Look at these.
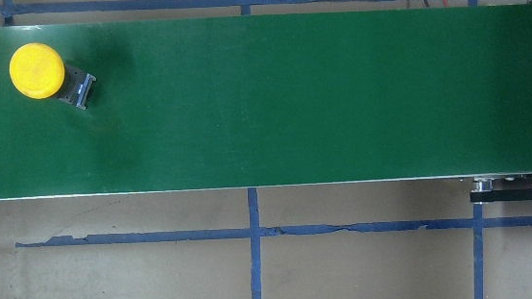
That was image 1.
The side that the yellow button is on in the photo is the left.
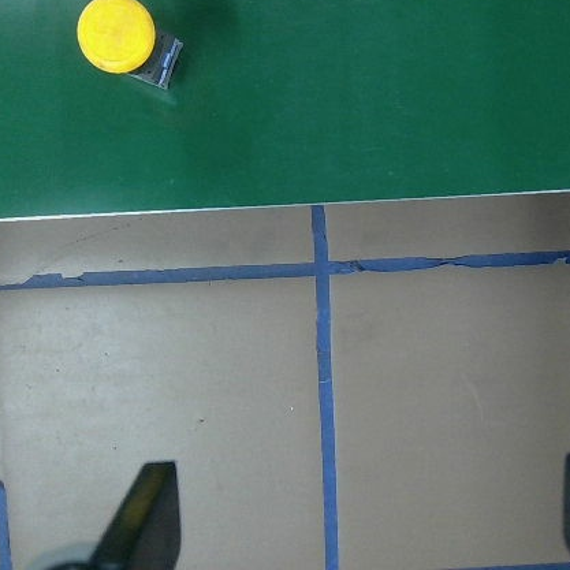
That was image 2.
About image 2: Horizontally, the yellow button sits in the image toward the left.
